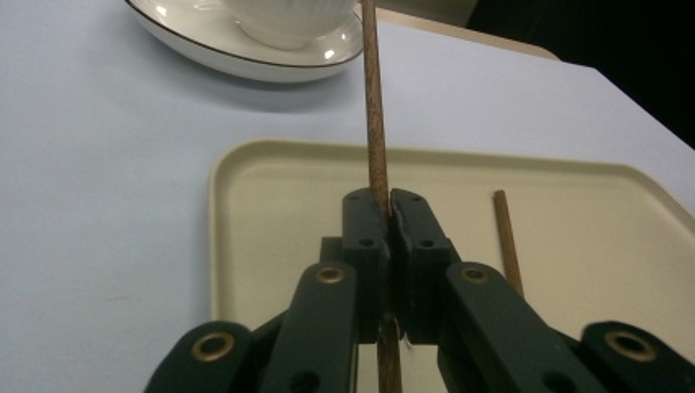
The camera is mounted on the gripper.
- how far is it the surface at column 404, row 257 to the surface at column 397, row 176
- 15.3 cm
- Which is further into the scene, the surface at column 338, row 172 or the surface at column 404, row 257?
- the surface at column 338, row 172
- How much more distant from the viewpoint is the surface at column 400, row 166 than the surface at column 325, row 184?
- 3.1 cm
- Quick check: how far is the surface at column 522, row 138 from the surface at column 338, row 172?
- 20.5 cm
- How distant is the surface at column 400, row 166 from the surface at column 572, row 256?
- 12.8 cm
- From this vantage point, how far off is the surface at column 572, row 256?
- 23.2 cm
